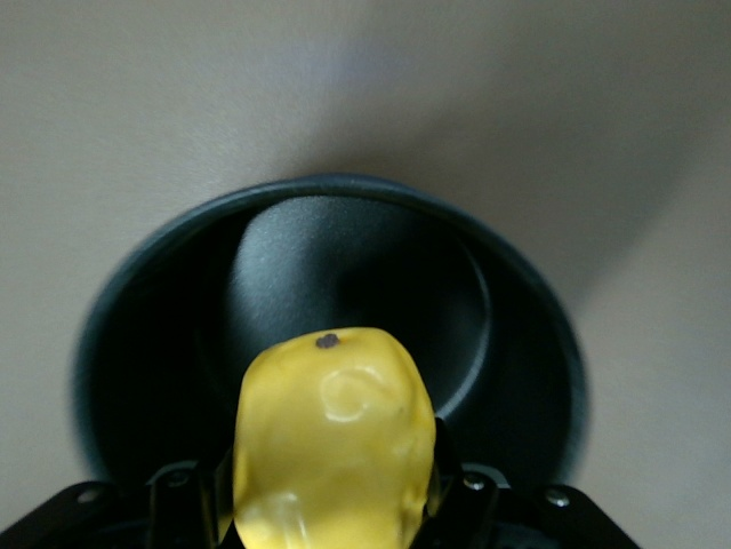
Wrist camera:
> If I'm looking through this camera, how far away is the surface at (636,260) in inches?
8.3 in.
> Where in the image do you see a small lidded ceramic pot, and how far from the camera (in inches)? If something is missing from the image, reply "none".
none
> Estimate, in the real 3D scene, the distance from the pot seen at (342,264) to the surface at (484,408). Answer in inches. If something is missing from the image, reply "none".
3.6 in.
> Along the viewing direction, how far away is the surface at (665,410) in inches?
9.3 in.
